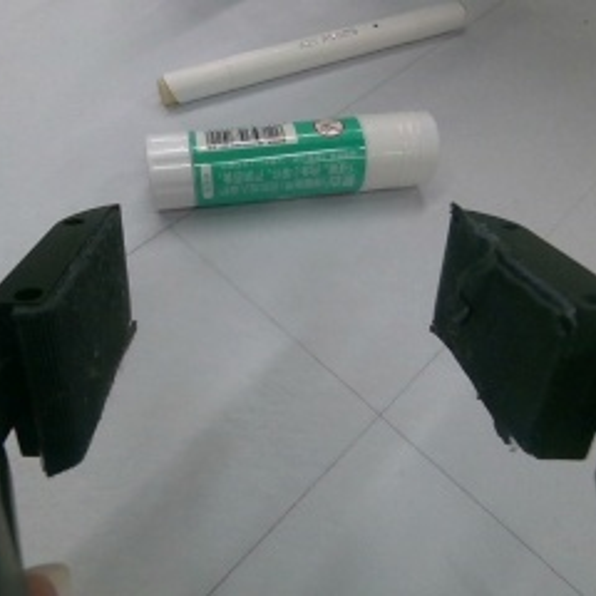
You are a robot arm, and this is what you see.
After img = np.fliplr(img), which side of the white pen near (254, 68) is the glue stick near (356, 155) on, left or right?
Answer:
left
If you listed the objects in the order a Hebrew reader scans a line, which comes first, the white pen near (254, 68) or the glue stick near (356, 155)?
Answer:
the glue stick
